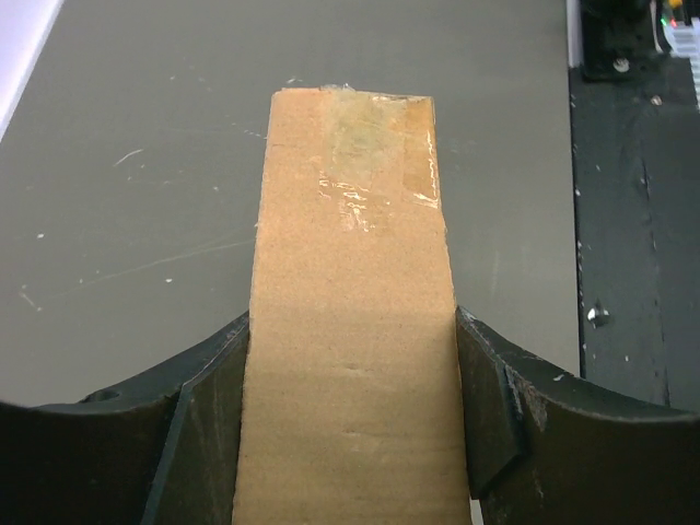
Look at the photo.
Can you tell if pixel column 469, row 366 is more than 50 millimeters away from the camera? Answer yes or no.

yes

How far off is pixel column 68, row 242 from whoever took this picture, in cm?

The camera is 49.3 centimeters from pixel column 68, row 242.

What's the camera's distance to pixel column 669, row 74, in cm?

42.9 centimeters from the camera.

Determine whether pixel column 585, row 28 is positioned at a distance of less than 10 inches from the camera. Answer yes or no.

no

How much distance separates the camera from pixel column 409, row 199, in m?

It's about 0.142 meters away.

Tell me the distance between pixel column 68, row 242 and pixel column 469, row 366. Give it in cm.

52.7 centimeters or so.

